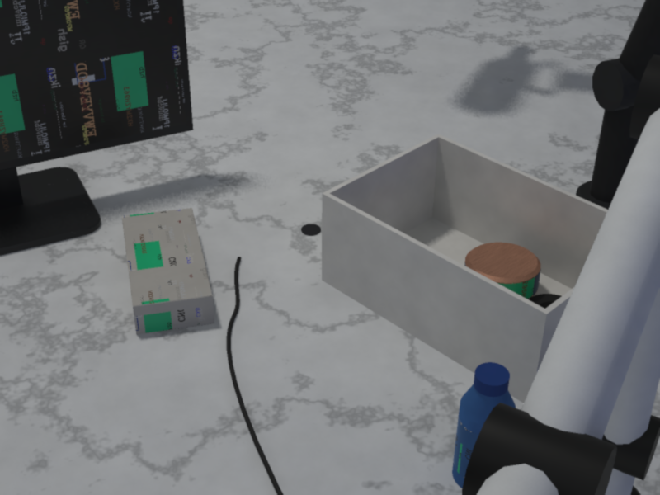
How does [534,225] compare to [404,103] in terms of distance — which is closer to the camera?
[534,225]

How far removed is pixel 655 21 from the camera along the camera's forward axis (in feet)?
3.587

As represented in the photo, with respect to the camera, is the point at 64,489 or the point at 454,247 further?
the point at 454,247

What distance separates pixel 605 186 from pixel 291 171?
42.2 cm

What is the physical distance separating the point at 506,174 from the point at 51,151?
0.566 metres

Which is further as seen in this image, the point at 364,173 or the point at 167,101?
the point at 167,101

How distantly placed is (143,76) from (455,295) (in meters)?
0.510

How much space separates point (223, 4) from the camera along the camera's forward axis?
189.3cm

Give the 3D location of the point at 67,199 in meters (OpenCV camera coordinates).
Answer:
(-0.342, -0.063, 1.298)

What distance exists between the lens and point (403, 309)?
1.086m

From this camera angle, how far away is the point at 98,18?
46.90 inches

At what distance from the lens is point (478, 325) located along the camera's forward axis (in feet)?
3.312

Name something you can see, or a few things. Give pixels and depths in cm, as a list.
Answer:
- box [167,271]: 111.9 cm

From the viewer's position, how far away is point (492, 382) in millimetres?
849

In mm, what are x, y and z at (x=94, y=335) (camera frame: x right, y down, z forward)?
(-257, 96, 1088)

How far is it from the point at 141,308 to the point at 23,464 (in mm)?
213

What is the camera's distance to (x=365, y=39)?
1.763 metres

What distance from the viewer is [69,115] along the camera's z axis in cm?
124.0
